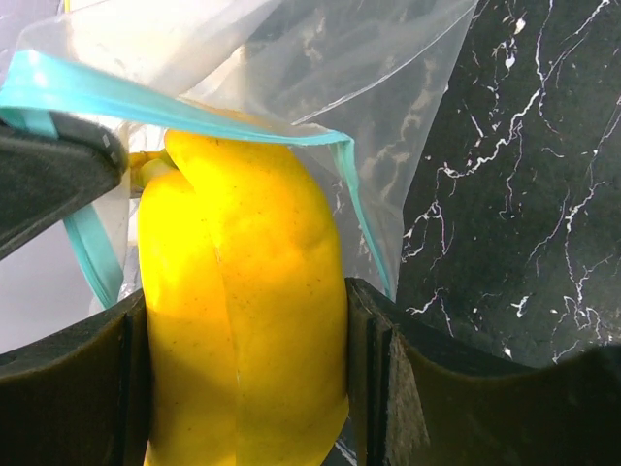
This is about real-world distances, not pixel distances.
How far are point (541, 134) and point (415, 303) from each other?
0.498ft

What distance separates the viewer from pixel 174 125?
0.11 meters

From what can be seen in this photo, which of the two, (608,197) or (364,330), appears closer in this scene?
(364,330)

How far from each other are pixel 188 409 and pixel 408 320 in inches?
2.45

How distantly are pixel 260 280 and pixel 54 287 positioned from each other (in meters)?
0.64

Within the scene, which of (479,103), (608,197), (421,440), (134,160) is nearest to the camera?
(421,440)

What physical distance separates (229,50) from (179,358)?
389 millimetres

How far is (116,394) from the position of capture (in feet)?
0.29

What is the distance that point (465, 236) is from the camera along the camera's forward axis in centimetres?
31.7

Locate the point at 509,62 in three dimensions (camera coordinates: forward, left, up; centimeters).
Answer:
(28.9, -13.2, 11.3)

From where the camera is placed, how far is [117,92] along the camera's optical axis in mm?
99

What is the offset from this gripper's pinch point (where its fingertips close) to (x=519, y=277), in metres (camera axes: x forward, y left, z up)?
(0.145, -0.160, -0.011)

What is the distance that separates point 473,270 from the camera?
12.35 inches

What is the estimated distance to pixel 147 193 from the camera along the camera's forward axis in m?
0.12

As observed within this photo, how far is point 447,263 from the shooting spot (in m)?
0.33

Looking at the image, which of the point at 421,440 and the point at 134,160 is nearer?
the point at 421,440

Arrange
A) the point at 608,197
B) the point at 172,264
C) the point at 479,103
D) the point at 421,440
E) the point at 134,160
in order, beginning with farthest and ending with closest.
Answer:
1. the point at 479,103
2. the point at 608,197
3. the point at 134,160
4. the point at 172,264
5. the point at 421,440

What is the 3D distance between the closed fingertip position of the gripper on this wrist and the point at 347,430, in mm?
318

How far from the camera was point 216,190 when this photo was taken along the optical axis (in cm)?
11.3

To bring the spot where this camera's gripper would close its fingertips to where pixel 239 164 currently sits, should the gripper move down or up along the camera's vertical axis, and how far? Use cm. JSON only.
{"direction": "up", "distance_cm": 3.8}

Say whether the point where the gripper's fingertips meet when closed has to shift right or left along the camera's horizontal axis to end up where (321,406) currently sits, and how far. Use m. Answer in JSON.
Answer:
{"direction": "right", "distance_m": 0.022}

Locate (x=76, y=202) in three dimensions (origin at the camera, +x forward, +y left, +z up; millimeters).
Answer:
(120, 70, 9)

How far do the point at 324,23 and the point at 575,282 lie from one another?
0.29 meters

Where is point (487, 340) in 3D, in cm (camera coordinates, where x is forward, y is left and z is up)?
(31.0, -12.7, -7.7)

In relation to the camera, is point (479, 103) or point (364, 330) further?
point (479, 103)

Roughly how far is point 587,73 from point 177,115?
0.847 feet

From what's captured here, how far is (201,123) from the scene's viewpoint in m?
0.12
